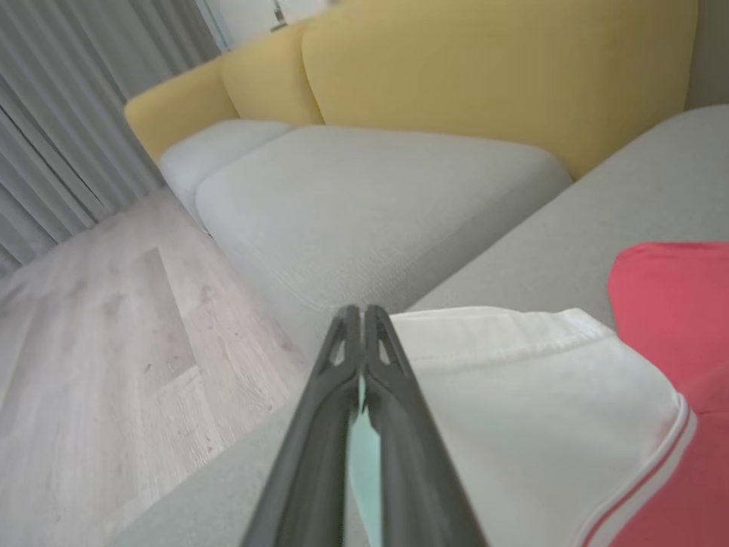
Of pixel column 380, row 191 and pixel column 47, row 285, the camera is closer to pixel column 380, row 191.
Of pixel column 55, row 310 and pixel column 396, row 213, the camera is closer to pixel column 396, row 213.
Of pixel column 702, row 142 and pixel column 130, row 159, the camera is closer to pixel column 702, row 142.
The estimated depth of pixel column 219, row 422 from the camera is 34.9 inches.
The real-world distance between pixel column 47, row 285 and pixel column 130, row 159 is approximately 49.9 inches.
